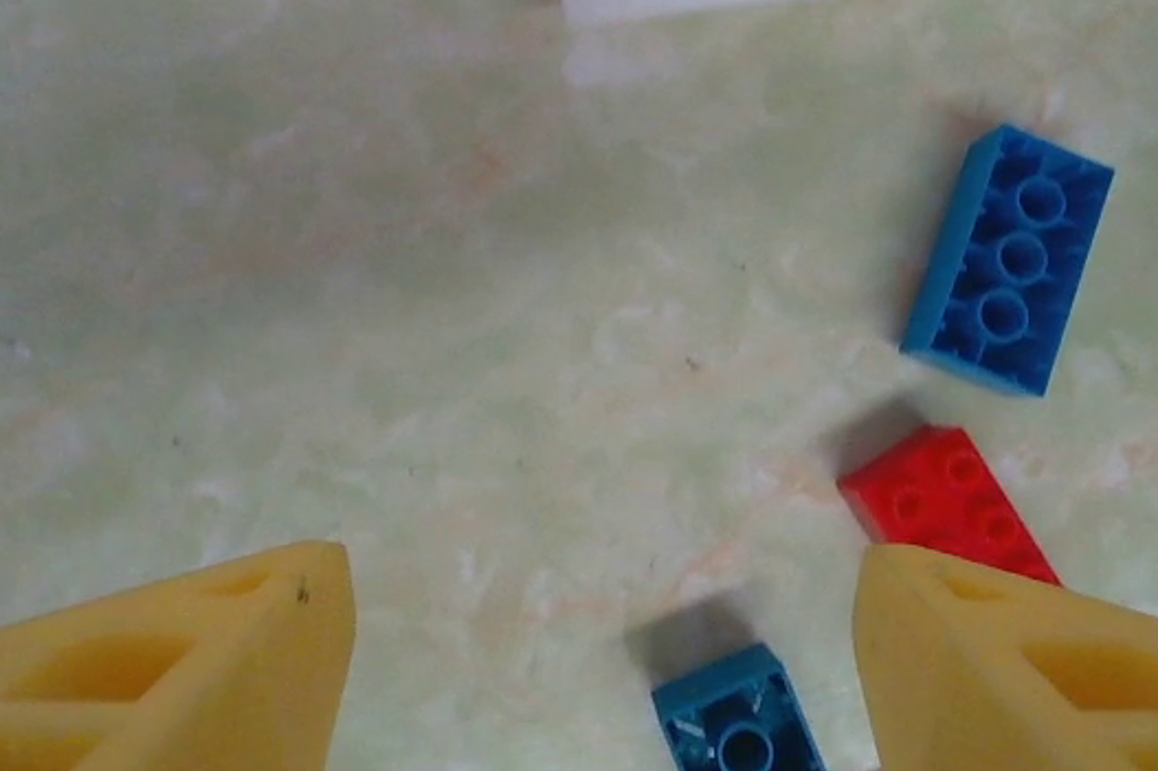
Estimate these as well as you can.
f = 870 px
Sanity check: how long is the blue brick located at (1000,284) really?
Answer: Around 0.067 m, longest side.
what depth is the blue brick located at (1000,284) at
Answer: I'd say 0.222 m.
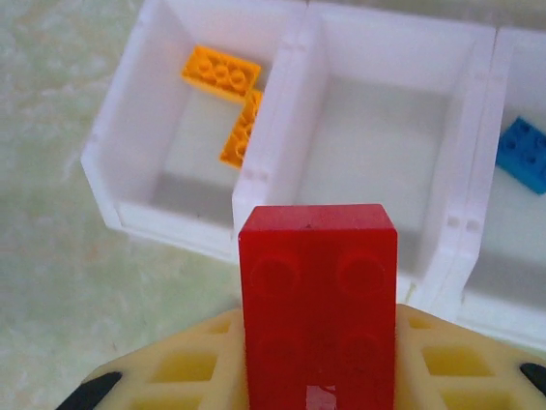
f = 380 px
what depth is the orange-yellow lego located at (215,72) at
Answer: I'd say 0.314 m.
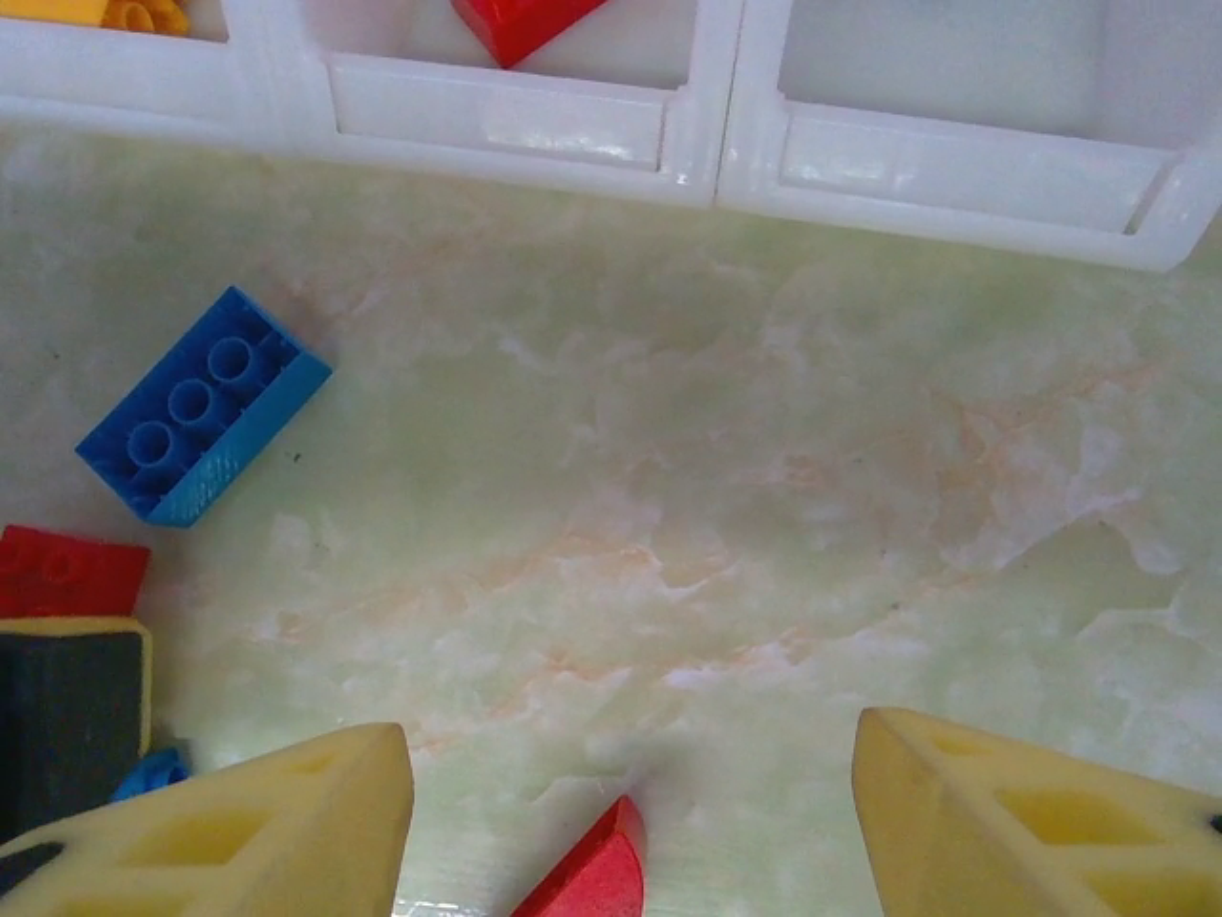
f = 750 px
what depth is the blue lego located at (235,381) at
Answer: I'd say 0.207 m.
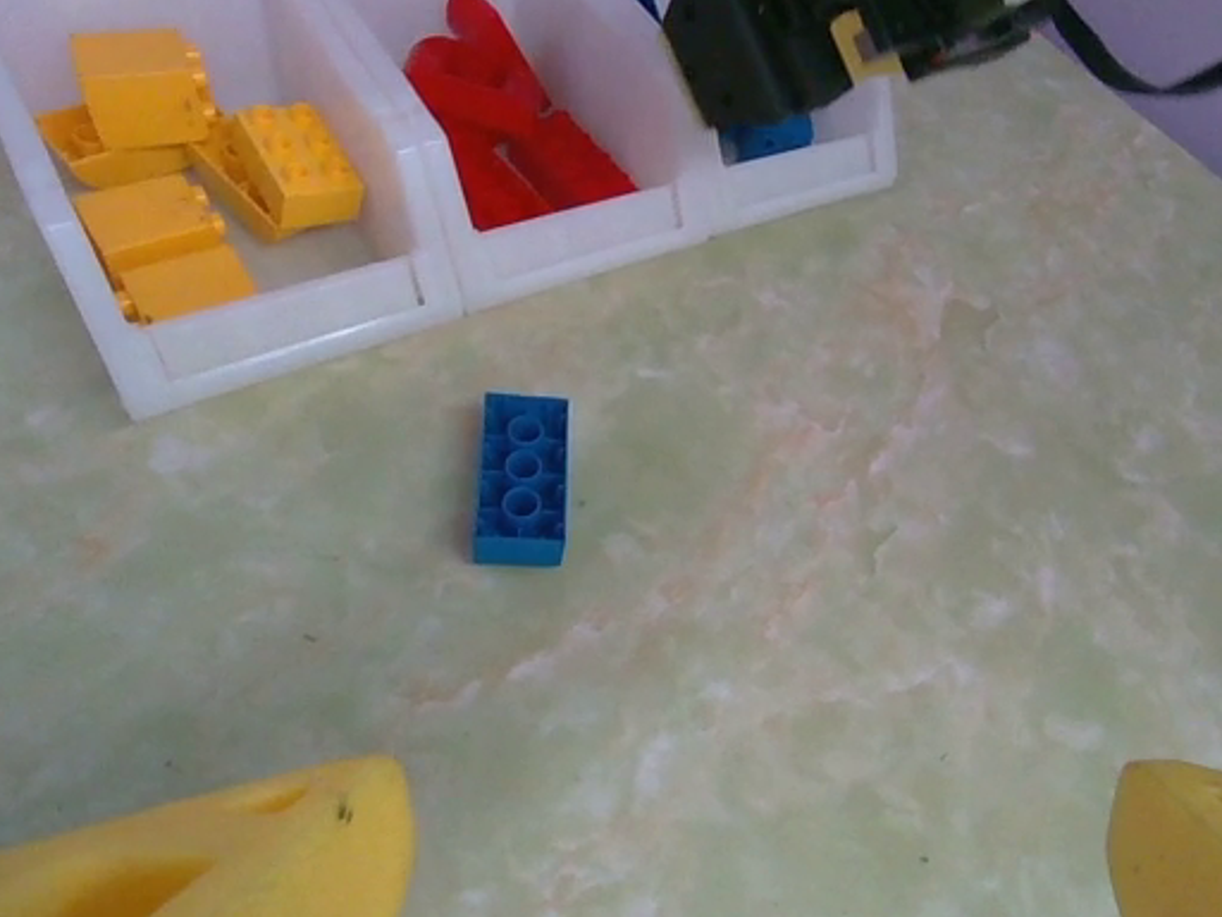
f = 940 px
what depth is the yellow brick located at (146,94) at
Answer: I'd say 0.362 m.
